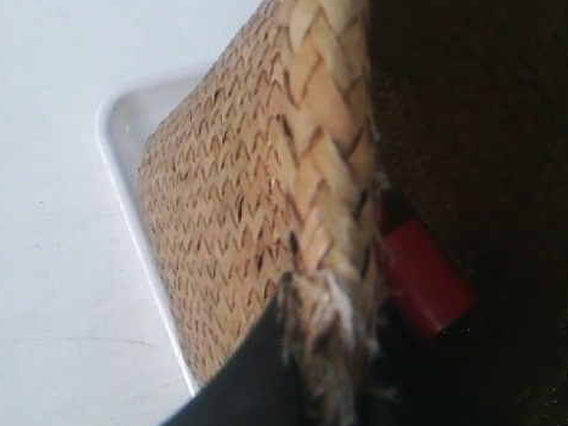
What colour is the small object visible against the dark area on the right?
Red

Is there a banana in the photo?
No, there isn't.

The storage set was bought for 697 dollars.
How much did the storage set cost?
697 dollars

Can you tell how far the surface at column 63, row 240 is from the camera? Answer in a sentence.
The camera is 334 millimetres from the surface at column 63, row 240.

Would you say the surface at column 165, row 54 or the surface at column 263, row 325 is farther from the camera? Answer in a sentence.
The surface at column 165, row 54 lies farther out.

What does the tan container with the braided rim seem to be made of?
It seems to be made of woven straw or a similar plant fibre.

